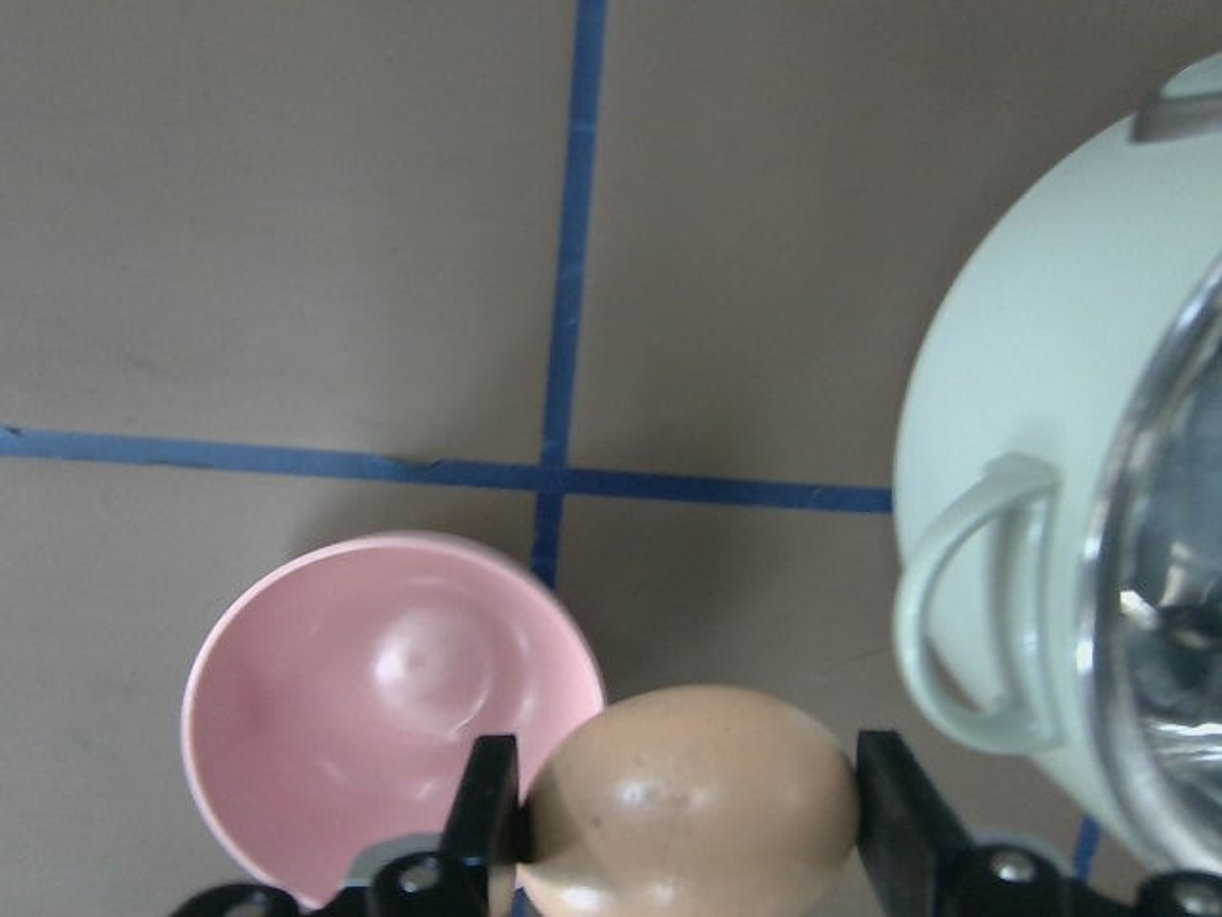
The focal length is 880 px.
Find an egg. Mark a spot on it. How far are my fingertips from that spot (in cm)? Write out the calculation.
Where the fingertips would meet: at (684, 778), depth ≈ 16.0 cm
Egg: at (701, 801), depth ≈ 14.5 cm
Ahead = object depth - fingertip depth = 14.5 - 16.0 = -1.5 cm
Right of the fingertips ≈ 0.2 cm
Down from the fingertips ≈ -0.2 cm
Total distance = √(ahead² + right² + down²) = √((-1.5)² + 0.2² + (-0.2)²) = 1.5 cm
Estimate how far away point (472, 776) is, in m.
0.138
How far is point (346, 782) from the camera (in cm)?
30.5
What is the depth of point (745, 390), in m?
0.309
